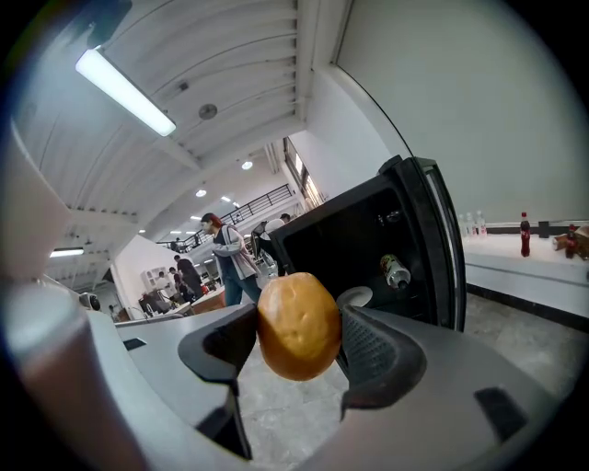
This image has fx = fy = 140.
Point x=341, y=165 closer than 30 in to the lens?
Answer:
no
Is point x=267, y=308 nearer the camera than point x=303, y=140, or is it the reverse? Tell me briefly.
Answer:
Point x=267, y=308, it seems.
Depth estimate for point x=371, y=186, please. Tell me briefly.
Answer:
It's 11.4 in away.
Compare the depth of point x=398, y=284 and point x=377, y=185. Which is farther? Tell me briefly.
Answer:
Point x=398, y=284, I'd say.
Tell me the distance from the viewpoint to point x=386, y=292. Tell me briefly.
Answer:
It's about 19.5 in away.
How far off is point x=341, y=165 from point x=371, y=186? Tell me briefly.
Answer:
Around 73.5 in, point to point.
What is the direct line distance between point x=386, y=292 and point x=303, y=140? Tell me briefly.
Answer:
Roughly 125.1 in.
